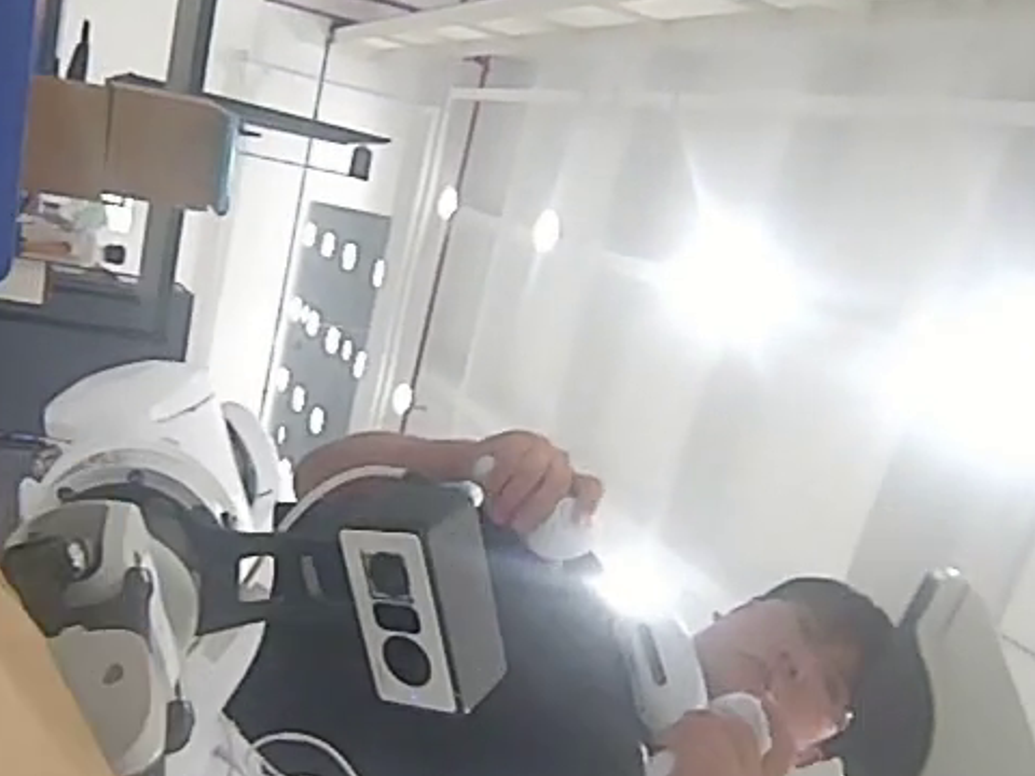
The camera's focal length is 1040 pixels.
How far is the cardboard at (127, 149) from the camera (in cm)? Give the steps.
Physical size ~ 8.2 cm
Edges: (123, 195), (134, 84)
Apparent size = sqrt((134 - 123)**2 + (195 - 84)**2) = 112 px
Depth = focal length * physical size / apparent size = 1040 * 8.2 / 112 = 76.1 cm
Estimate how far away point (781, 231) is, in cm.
597.8
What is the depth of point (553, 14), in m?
6.57
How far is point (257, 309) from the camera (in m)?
7.42
